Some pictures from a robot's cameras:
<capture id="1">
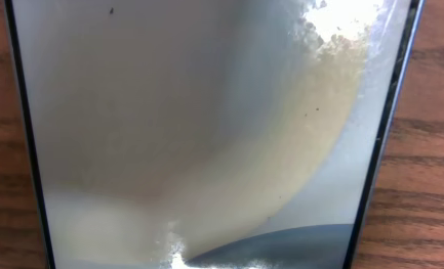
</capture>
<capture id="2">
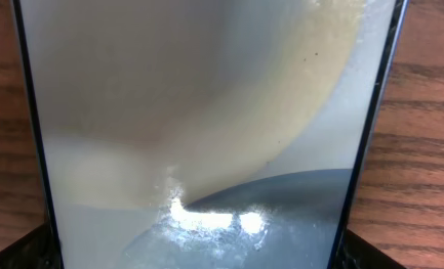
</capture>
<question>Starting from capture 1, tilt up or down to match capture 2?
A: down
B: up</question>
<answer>A</answer>
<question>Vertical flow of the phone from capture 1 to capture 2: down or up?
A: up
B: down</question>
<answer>A</answer>
